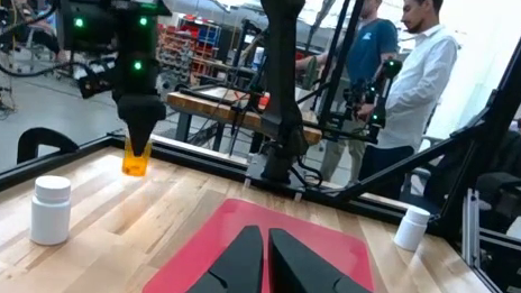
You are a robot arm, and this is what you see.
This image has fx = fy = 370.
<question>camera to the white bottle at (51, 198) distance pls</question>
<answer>It's about 0.390 m away.</answer>
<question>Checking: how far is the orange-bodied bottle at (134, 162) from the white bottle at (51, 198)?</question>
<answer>Looks like 0.201 m.</answer>
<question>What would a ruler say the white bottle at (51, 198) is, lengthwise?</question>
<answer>0.076 m or so.</answer>
